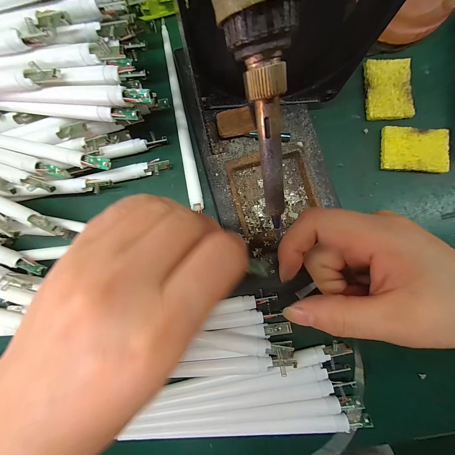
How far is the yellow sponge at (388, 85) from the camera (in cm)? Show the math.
Endpoints: (388, 59), (388, 120)
True size ≈ 5.6 cm
Size in pixels = 120 − 59 = 61 px
Focal length ≈ 210 px
Depth = focal length × true size / size in pixels = 210 × 5.6 / 61 = 19.3 cm
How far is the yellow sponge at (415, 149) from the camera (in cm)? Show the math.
Endpoints: (380, 147), (449, 151)
True size ≈ 6.2 cm
Size in pixels = √((449 − 380)² + (151 − 147)²) = 69 px
Depth = focal length × true size / size in pixels = 210 × 6.2 / 69 = 18.9 cm
